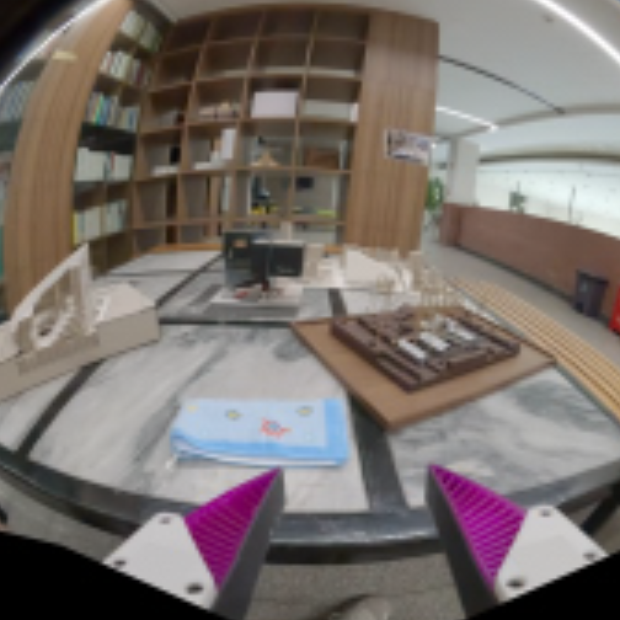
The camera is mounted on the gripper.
true distance the spot at pixel 160,119 to the table at 83,433 (cm) = 377.4
the spot at pixel 367,263 to the spot at pixel 123,400 depth separation (cm) = 85.6
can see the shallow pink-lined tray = no
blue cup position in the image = not found
